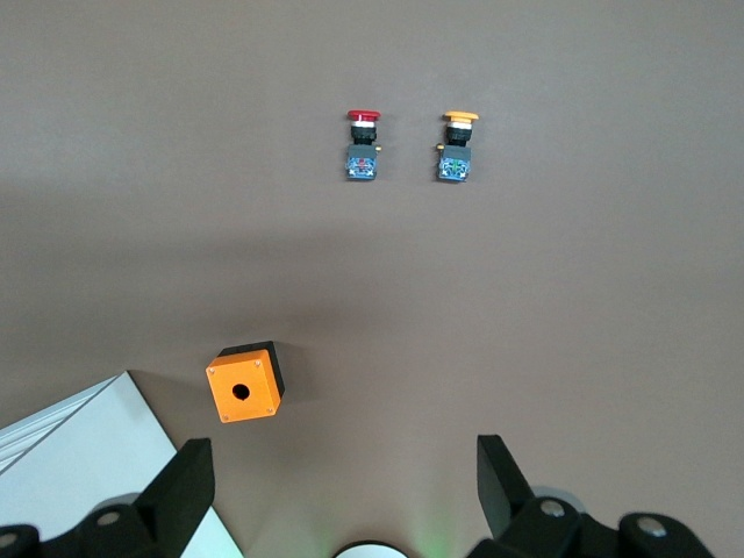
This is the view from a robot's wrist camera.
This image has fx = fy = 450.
### Would you say the red-capped button @ (360,115) is less than 0.87 meters from the gripper's fingertips?
yes

### Determine the axial distance between the fingertips and the orange box @ (244,374). Use m.
about 0.380 meters

### Would you say the orange box @ (244,374) is left or right of the gripper?
left

